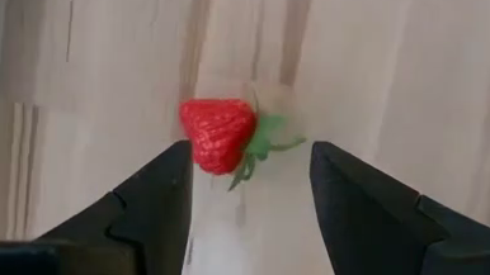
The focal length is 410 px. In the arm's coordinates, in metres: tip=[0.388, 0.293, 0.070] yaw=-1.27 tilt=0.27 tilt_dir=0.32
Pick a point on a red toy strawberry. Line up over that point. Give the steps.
Red toy strawberry: pixel (229, 131)
Where the gripper would land: (249, 129)
Error right in the image ≈ -0.009 m
Error up in the image ≈ 0.000 m
Image right, in the arm's axes = (cos(yaw), sin(yaw)) = (cos(-1.27), sin(-1.27)) = (0.296, -0.955)
Image up, in the arm's axes = (-sin(yaw), cos(yaw)) = (0.955, 0.296)
Move = error right × image right + error up × image up = -0.009 × (0.296, -0.955) + 0.000 × (0.955, 0.296) = (-0.003, 0.009) m
Target = tip + move = (0.388, 0.293) + (-0.003, 0.009) = (0.385, 0.302) m
Distance to move = √((-0.003)² + 0.009²) = 0.009 m
Lined up to begin with (within 0.02 m)? 0.009 < 0.02, so yes
